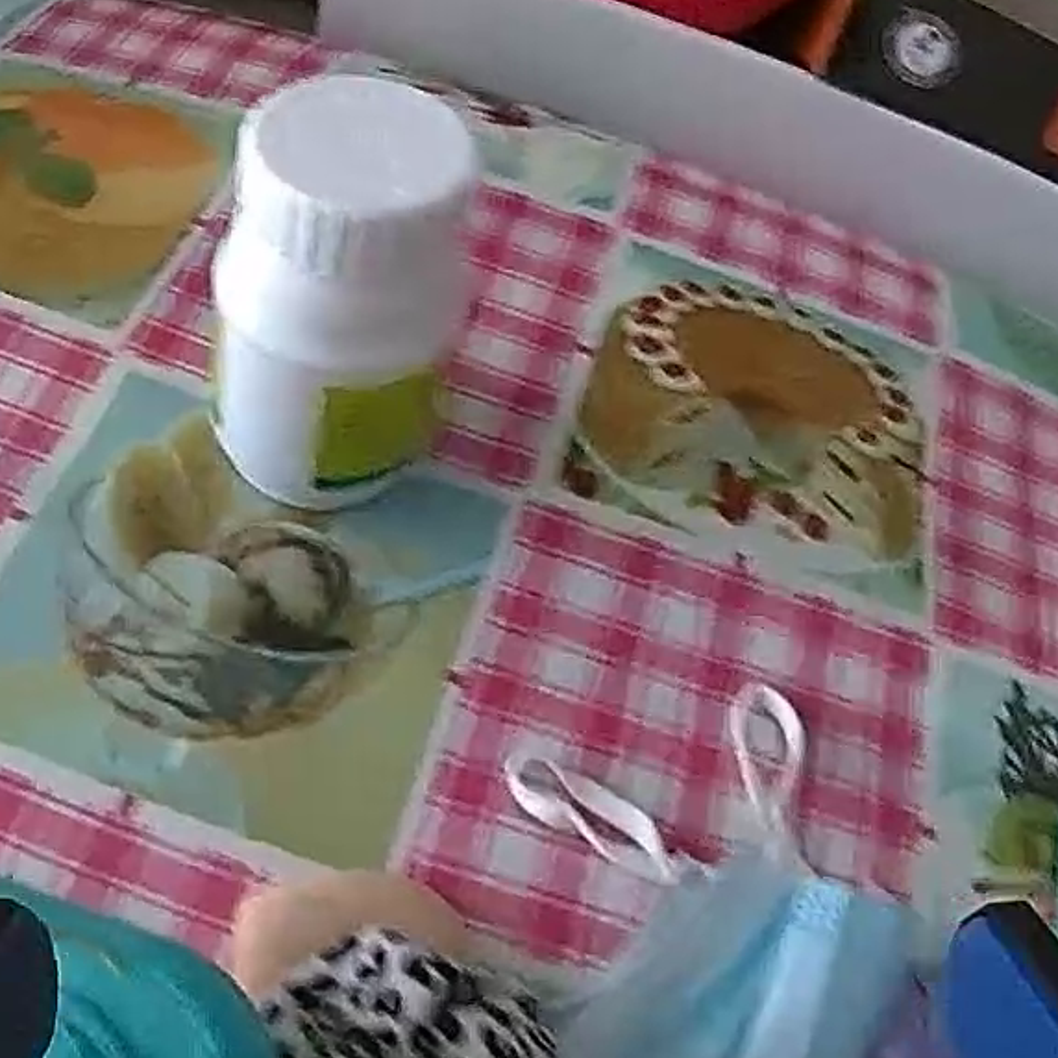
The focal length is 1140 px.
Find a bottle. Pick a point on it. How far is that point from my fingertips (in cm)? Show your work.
Where the fingertips would meet: at (490, 894), depth ≈ 13.1 cm
Bottle: at (337, 280), depth ≈ 22.4 cm
Ahead = object depth − fingertip depth = 22.4 − 13.1 = 9.3 cm
Right of the fingertips ≈ -3.1 cm
Down from the fingertips ≈ -9.9 cm
Total distance = √(ahead² + right² + down²) = √(9.3² + (-3.1)² + (-9.9)²) = 13.9 cm
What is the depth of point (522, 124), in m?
0.396
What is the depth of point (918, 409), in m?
0.359
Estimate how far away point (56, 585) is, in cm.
26.2
